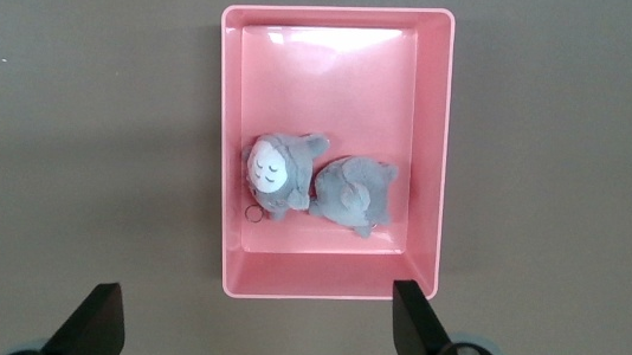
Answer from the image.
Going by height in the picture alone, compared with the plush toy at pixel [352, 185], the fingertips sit lower.
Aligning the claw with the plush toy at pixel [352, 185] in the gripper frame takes 3.4 inches right and 2.1 inches down.
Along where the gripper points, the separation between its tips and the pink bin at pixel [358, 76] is 16.7 inches.
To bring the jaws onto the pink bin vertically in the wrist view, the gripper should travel 2.7 inches up.
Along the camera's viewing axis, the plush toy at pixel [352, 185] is 20.4 inches out.
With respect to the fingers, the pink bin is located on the right.
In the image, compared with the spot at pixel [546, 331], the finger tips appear higher.
